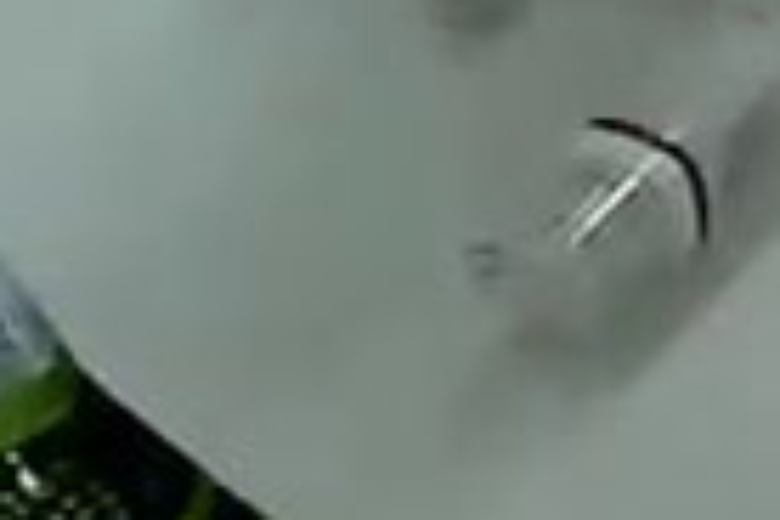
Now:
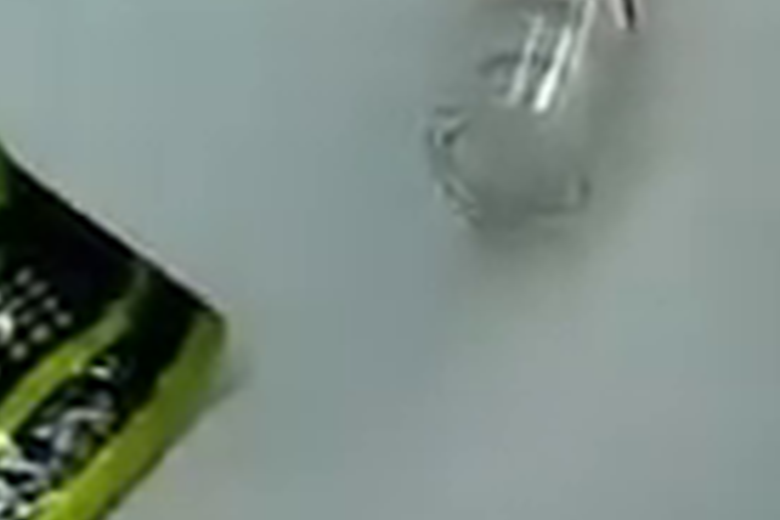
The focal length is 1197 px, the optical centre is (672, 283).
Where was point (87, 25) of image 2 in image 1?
[154, 232]
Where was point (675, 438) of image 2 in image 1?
out of view
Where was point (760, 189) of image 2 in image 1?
out of view
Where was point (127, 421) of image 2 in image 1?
out of view
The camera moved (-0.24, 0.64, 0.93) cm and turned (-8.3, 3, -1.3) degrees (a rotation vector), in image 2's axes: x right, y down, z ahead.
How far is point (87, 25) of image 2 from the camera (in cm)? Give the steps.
Match in image 1: (154, 232)
Lens distortion: too large to triangulate
Estimated depth ≈ 25.5 cm
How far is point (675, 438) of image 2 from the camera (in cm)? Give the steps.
Match in image 1: out of view, so can't triangulate
Estimated depth ≈ 18.3 cm
